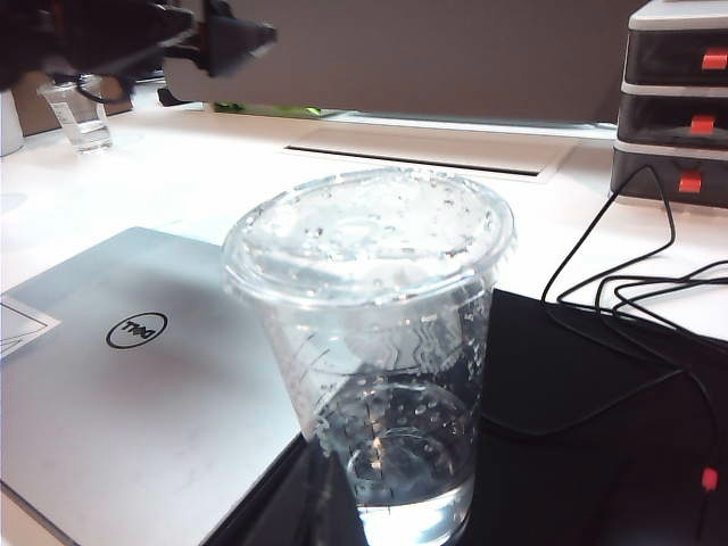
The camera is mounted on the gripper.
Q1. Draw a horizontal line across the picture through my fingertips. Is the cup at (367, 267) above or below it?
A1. Above.

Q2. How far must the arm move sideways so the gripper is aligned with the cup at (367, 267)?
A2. Right by 0.3 in.

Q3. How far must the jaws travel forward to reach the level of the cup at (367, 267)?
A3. 2.5 in.

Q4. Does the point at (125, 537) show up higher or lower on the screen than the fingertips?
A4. Lower.

